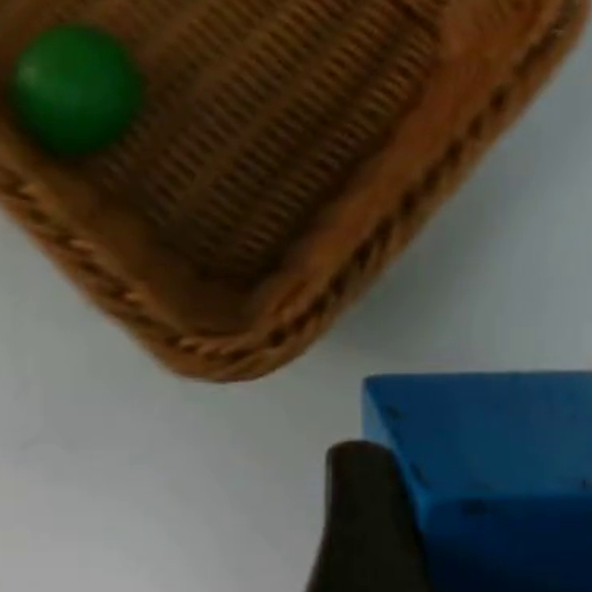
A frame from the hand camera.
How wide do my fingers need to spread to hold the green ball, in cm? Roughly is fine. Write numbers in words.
four centimetres
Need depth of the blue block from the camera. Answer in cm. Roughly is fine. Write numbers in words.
eleven centimetres
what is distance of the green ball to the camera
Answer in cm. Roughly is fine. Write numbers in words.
thirty-two centimetres
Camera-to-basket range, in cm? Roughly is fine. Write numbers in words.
twenty-eight centimetres
